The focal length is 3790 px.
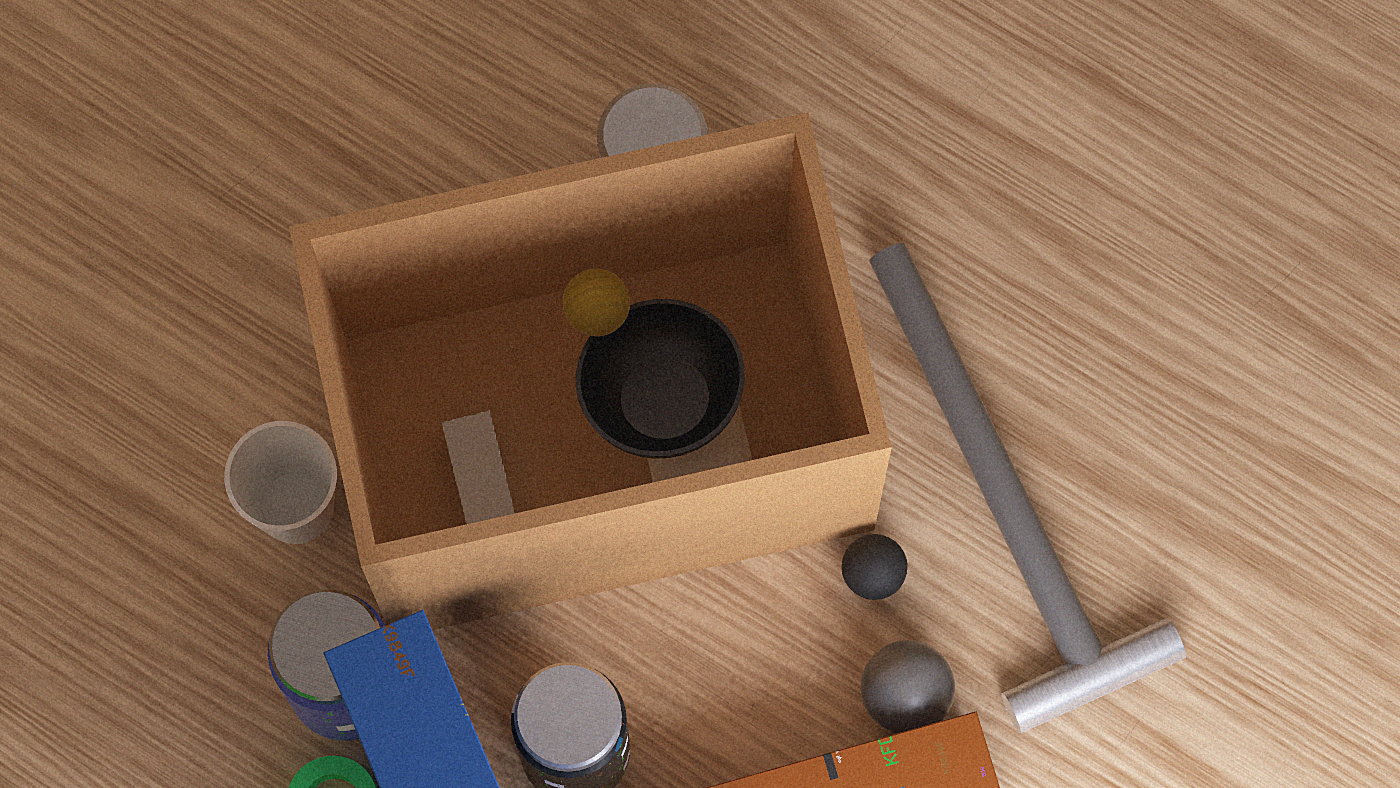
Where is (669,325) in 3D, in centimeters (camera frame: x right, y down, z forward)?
(-1.8, -4.1, 226.0)

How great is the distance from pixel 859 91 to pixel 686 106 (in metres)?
0.171

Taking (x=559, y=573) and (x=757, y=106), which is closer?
(x=559, y=573)

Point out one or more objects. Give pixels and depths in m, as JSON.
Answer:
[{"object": "ball", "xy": [874, 566], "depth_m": 2.265}, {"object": "jar", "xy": [571, 728], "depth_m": 2.147}]

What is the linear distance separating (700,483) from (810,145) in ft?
0.674

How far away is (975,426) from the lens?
2.301m

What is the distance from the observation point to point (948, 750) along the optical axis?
2211mm

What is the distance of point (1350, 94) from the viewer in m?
2.379

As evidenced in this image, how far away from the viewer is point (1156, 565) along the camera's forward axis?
2.306 metres

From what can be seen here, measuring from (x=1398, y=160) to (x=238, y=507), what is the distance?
753 millimetres

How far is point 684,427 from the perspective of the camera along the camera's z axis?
88.60 inches

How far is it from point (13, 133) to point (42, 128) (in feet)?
0.060

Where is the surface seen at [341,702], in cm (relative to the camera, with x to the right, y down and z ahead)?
(-20.5, 17.6, 216.3)

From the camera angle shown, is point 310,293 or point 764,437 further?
point 764,437

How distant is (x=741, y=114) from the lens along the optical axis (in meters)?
2.376

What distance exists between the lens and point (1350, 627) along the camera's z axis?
2.296 m

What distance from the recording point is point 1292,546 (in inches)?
90.88
